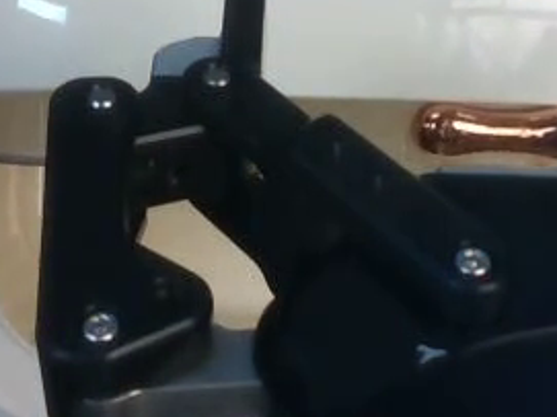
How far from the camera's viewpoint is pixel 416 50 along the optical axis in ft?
1.013

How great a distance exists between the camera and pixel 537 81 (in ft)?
1.013

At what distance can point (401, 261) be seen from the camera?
145 millimetres

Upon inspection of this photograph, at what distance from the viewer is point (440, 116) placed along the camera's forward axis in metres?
0.305

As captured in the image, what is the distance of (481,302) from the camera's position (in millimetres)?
138

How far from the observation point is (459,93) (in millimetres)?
306

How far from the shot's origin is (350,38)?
1.013 ft
